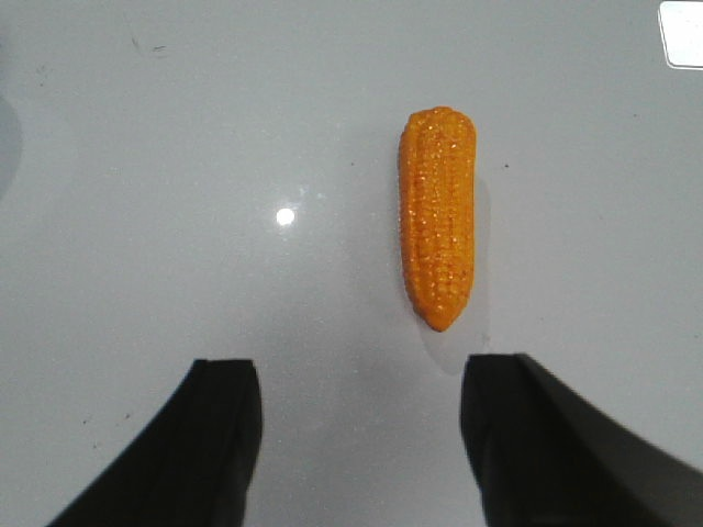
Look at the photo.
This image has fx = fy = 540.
wondering how long the corn seen at (x=437, y=142) is
In cm, please. Answer in a sentence.
I make the corn seen at (x=437, y=142) about 13.1 cm.
Looking at the corn seen at (x=437, y=142), how wide is it in cm? Answer in a sentence.
My estimate is 3.9 cm.
